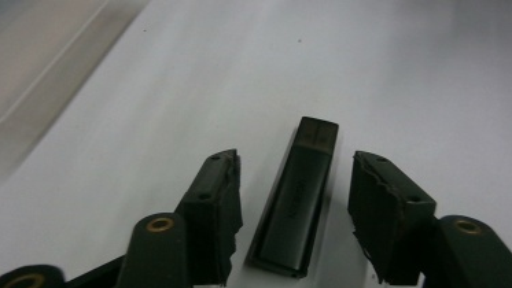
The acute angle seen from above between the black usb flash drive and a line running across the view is 72 deg.
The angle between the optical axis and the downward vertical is 34 deg.
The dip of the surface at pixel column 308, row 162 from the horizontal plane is 3 deg.
